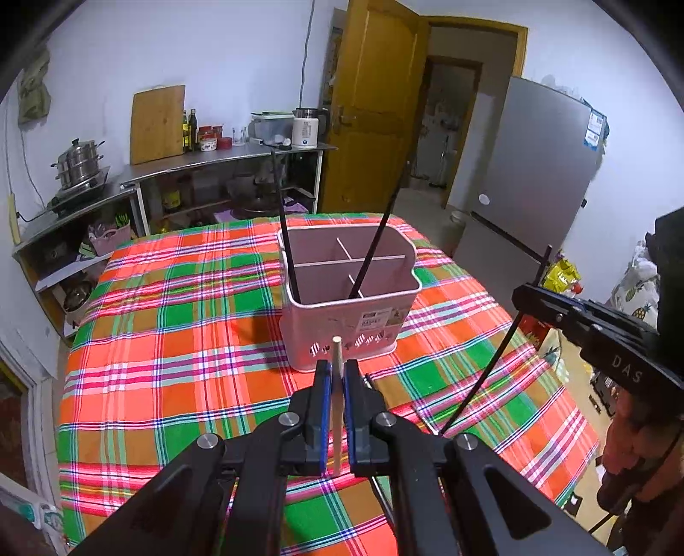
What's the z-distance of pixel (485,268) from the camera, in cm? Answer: 118.3 cm
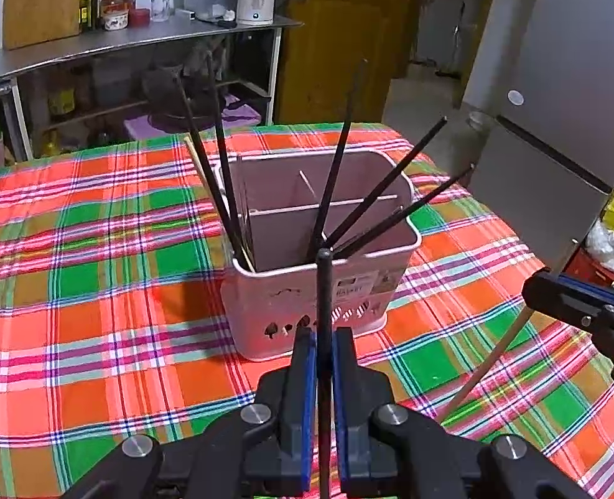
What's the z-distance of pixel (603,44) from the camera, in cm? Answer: 74.1 cm
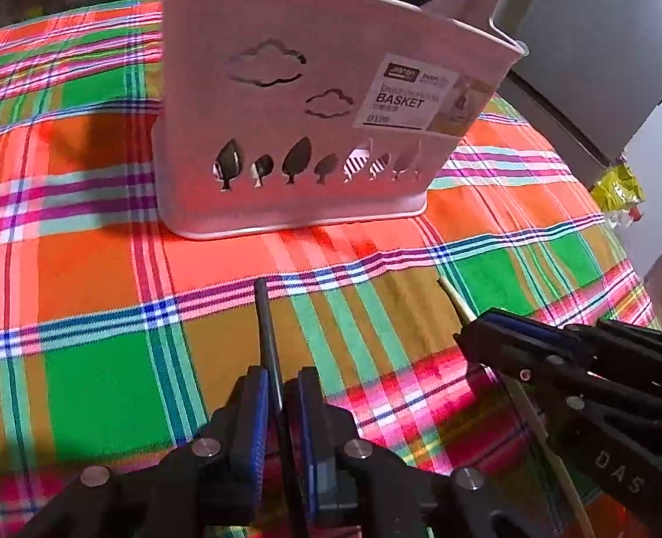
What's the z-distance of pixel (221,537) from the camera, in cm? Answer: 8.9 cm
